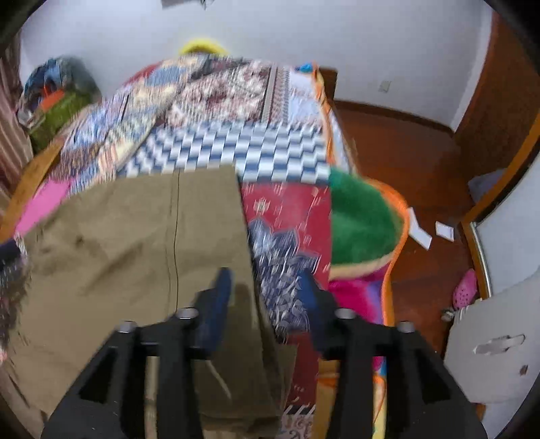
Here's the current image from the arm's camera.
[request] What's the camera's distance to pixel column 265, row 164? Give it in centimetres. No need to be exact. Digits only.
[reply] 22
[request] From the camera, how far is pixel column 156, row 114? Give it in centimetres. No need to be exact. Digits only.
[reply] 28
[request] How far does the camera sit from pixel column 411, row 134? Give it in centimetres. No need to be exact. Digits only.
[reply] 116
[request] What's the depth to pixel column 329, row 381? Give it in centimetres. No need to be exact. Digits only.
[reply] 14
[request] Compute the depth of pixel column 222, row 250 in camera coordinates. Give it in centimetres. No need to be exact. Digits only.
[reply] 17
